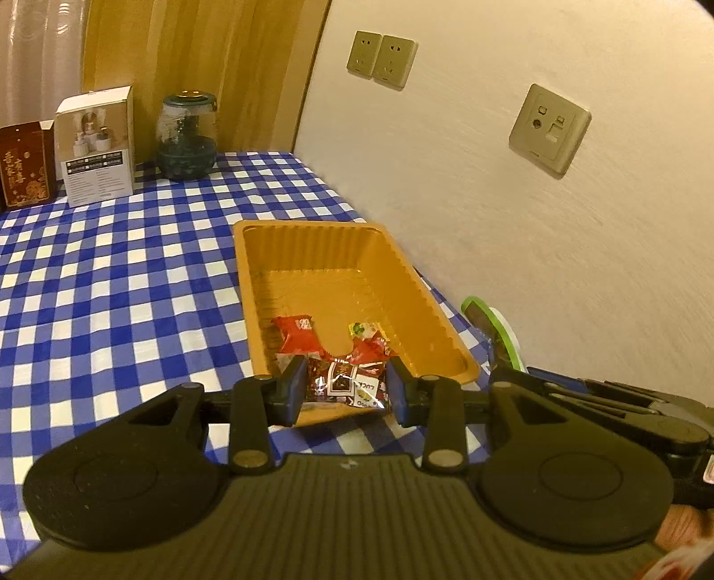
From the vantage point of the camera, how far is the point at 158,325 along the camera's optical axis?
328 mm

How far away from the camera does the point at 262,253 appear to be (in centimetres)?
42.1

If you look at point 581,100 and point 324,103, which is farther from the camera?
point 324,103

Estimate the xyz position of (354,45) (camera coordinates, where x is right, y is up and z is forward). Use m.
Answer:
(0.013, 0.457, 0.528)

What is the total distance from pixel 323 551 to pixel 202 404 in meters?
0.062

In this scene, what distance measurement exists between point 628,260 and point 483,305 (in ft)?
0.704

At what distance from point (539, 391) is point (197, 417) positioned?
0.546ft

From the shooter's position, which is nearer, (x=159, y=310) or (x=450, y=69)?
(x=159, y=310)

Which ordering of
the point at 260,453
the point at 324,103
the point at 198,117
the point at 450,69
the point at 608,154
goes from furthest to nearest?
the point at 324,103 → the point at 198,117 → the point at 450,69 → the point at 608,154 → the point at 260,453

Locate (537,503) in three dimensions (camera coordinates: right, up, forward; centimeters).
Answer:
(3.3, -3.9, 4.1)

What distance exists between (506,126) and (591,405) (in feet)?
1.163

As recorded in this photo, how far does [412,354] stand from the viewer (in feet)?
1.254

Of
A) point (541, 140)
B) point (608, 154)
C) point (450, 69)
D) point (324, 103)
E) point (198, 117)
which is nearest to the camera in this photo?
point (608, 154)

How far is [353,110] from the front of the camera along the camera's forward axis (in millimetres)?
580

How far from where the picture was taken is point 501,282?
403 mm

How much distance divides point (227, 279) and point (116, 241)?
0.646 ft

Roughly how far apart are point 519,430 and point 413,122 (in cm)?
49.9

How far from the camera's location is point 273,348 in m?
0.337

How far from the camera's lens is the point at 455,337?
1.099 feet

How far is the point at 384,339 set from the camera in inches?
14.67

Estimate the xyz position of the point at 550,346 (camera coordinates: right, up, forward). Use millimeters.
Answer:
(254, -82, 355)

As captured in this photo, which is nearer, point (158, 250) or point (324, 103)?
point (158, 250)

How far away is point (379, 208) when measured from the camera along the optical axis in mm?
576
